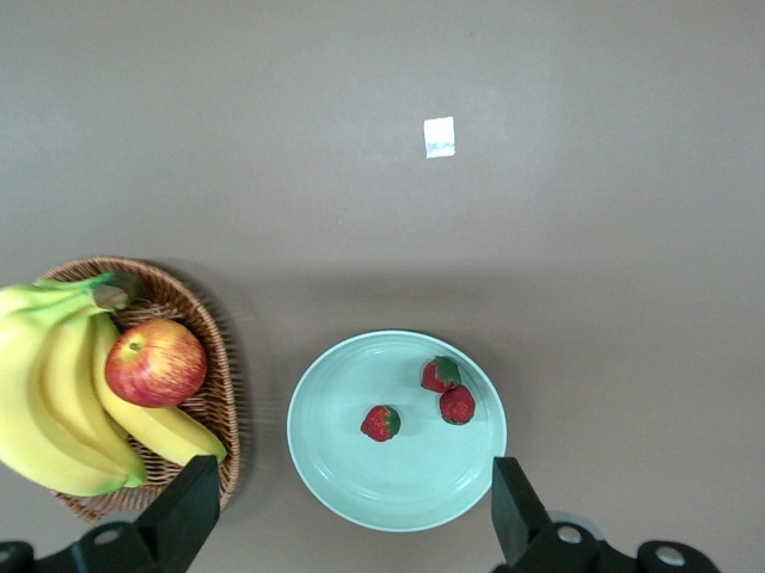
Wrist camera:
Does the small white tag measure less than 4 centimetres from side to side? yes
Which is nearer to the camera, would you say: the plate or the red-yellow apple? the red-yellow apple
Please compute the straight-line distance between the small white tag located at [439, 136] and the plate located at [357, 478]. 32.6 centimetres
